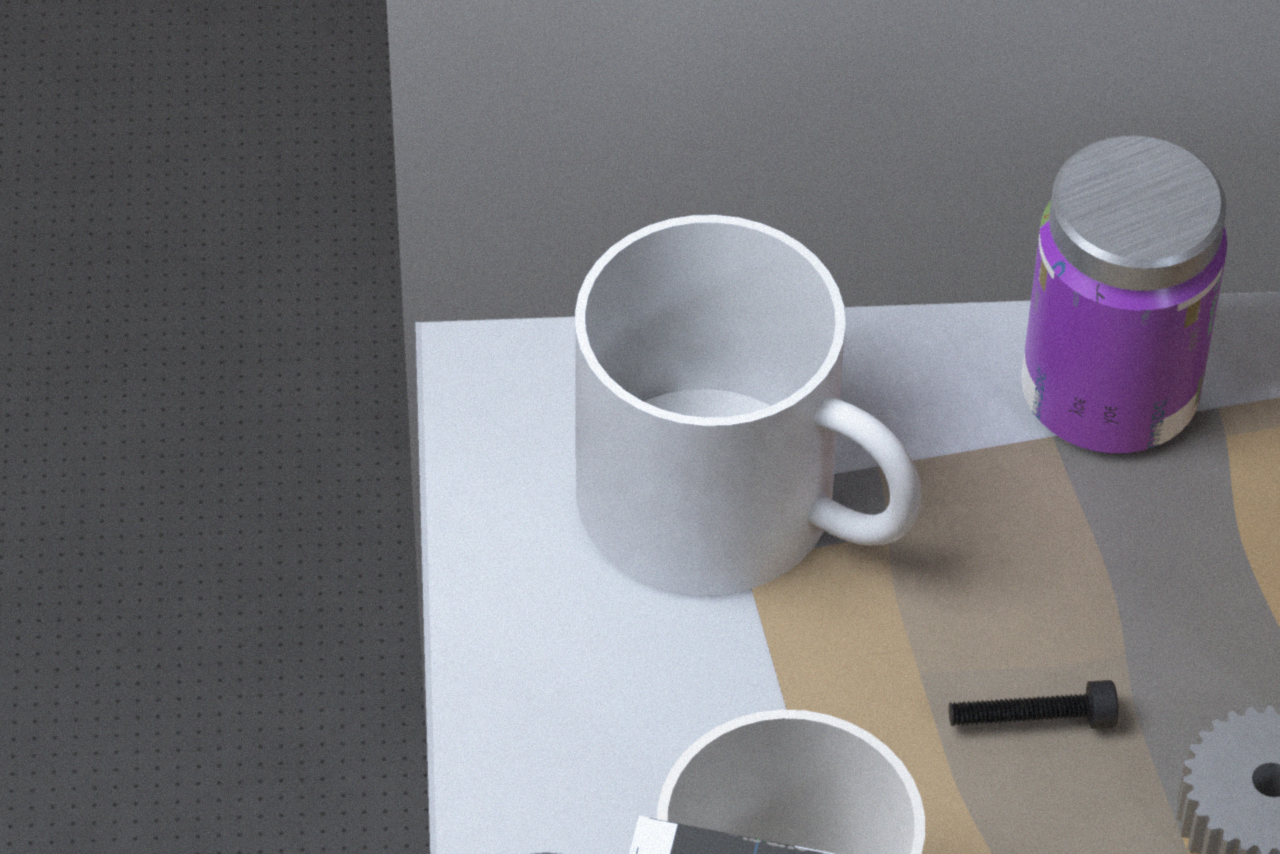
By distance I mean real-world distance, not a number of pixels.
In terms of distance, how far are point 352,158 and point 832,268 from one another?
54.8 cm

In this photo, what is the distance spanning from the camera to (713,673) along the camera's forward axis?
54.99 inches

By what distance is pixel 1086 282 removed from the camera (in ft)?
4.547

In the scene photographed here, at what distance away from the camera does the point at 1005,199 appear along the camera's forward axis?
1.889 m

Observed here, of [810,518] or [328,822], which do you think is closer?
[810,518]

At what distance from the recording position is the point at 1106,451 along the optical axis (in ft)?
4.733

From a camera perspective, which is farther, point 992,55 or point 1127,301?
point 992,55

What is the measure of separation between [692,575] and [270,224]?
1008 mm

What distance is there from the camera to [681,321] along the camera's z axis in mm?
1430

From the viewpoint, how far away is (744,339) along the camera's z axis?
4.709 ft

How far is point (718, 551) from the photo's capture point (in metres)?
1.395

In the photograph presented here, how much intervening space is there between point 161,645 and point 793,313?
2.827 feet

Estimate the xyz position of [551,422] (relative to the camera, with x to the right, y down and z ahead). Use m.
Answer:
(-0.030, -0.002, 1.458)

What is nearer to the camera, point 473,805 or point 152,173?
point 473,805

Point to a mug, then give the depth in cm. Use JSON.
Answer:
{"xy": [714, 356], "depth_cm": 144.6}

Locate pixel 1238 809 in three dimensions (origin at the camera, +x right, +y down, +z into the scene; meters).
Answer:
(0.184, 0.118, 1.340)

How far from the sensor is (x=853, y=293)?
76.19 inches

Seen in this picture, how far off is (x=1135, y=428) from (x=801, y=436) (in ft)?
0.431
